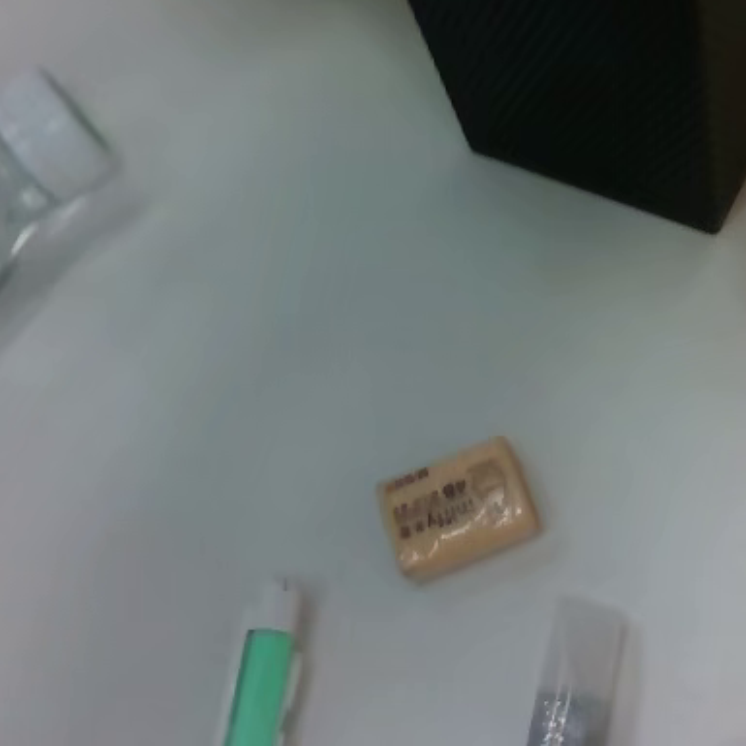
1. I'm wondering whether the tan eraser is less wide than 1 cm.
nope
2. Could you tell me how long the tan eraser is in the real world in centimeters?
about 3.2 cm
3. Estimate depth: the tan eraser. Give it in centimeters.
about 25.7 cm
